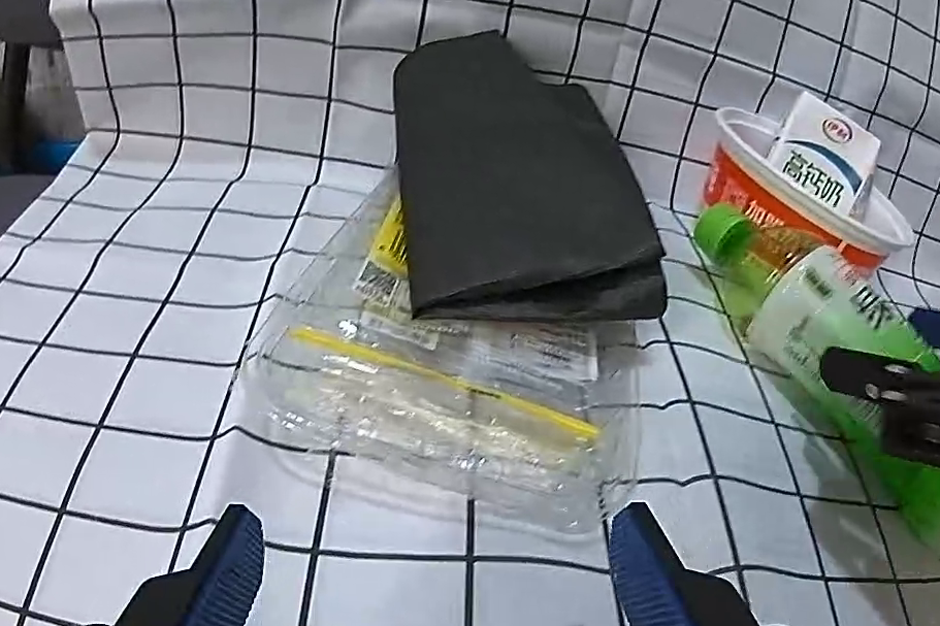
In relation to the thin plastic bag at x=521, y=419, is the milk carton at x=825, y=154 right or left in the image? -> Right
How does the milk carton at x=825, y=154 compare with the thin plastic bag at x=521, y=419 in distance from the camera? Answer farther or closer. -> Farther
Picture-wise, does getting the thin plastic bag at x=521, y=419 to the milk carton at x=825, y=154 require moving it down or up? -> Up
